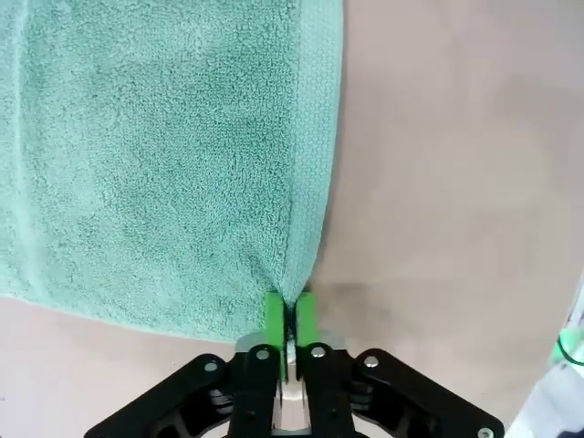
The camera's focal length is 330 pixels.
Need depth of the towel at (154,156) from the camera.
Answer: 13.9 centimetres.
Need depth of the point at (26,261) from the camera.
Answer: 16.4 centimetres.
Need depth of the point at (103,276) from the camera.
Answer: 16.1 centimetres.
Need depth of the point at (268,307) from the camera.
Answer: 13.9 centimetres.
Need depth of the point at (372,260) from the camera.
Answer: 14.7 centimetres.
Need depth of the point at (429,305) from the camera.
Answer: 15.2 centimetres.
